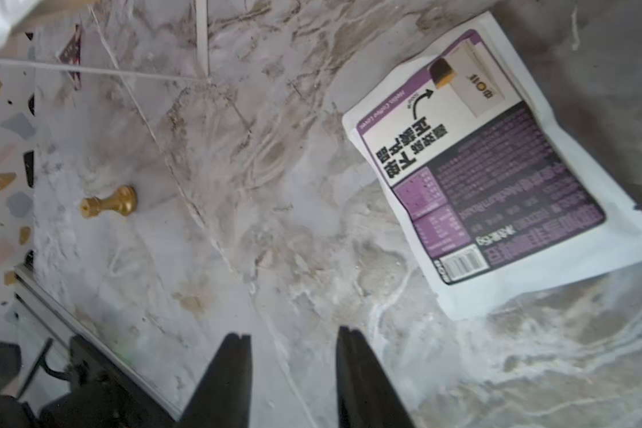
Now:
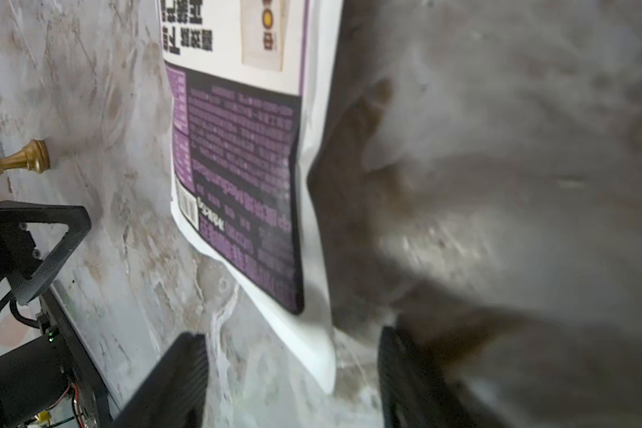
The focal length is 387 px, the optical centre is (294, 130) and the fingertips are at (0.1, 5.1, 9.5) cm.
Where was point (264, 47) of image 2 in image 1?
[487, 98]
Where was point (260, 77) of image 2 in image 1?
[492, 112]
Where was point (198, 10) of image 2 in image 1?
[423, 124]
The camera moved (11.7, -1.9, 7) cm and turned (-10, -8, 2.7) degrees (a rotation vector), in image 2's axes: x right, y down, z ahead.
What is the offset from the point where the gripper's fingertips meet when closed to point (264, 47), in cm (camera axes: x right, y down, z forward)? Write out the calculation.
Same point in image 1: (487, 98)
Lens distortion: small
Without the rotation = (487, 98) rotated by (10, 8, -2.7) degrees = (565, 10)
Disparity in x = 565 - 264 = 301 px
Pixels from centre = 565 - 294 = 271 px
Depth = (focal length · move right - pixels from centre · move ahead) / disparity = (387 · 11.7 - 271 · 7) / 301 = (4527.9 - 1897) / 301 = 2630.9 / 301 = 8.7 cm
Right of the camera ≈ -0.7 cm
Down from the camera ≈ -1.7 cm
From the fingertips = (right, down, depth) - fingertips = (-0.7, -1.7, 8.7) - (0.1, 5.1, 9.5) = (-0.8, -6.8, -0.8) cm
Is that point where the fingertips would close? no
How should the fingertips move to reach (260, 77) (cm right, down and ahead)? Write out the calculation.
Same point in image 1: (492, 112)
Lens distortion: small
Without the rotation = (492, 112) rotated by (10, 8, -2.7) degrees = (570, 26)
Disparity in x = 570 - 260 = 310 px
Pixels from centre = 570 - 294 = 276 px
Depth = (focal length · move right - pixels from centre · move ahead) / disparity = (387 · 11.7 - 276 · 7) / 310 = (4527.9 - 1932) / 310 = 2595.9 / 310 = 8.4 cm
Right of the camera = (x - centre x) · depth / focal length = (260 - 294) · 8.4 / 387 = -0.7 cm
Down from the camera = (y - centre y) · depth / focal length = (77 - 130) · 8.4 / 387 = -1.2 cm
From the fingertips = (right, down, depth) - fingertips = (-0.7, -1.2, 8.4) - (0.1, 5.1, 9.5) = (-0.8, -6.3, -1.1) cm
Is that point where the fingertips would close? no
